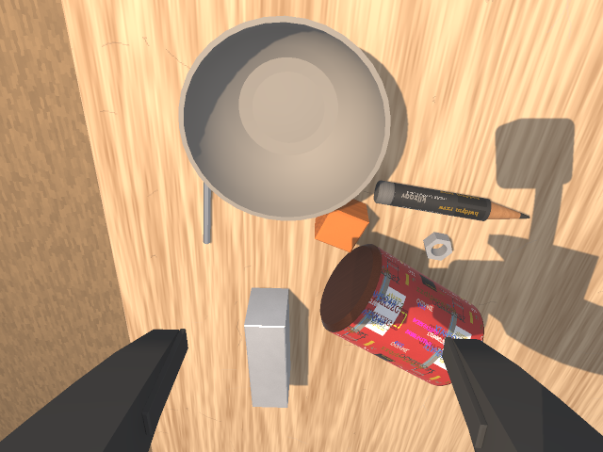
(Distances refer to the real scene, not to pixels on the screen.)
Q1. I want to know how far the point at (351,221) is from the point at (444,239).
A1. 8.2 centimetres.

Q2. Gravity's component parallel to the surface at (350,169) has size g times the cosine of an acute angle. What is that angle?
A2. 26°.

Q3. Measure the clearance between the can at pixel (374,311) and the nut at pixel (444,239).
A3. 1.3 centimetres.

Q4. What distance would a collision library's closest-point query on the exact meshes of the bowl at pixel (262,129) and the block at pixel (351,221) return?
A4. 1.2 centimetres.

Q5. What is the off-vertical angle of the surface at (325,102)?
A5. 85°.

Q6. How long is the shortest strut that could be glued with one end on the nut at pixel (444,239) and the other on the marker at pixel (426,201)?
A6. 2.2 centimetres.

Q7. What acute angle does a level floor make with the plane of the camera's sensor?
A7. 33°.

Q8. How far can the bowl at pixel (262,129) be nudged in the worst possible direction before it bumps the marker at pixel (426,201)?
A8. 3.1 centimetres.

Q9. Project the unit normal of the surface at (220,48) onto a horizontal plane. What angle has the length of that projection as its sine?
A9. 72°.

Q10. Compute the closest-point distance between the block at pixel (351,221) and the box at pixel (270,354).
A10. 7.5 centimetres.

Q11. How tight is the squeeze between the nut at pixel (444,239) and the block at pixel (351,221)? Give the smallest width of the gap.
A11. 5.8 centimetres.

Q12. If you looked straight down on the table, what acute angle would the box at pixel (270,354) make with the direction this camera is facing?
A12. 3°.

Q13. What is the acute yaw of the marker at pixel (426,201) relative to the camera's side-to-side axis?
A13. 10°.

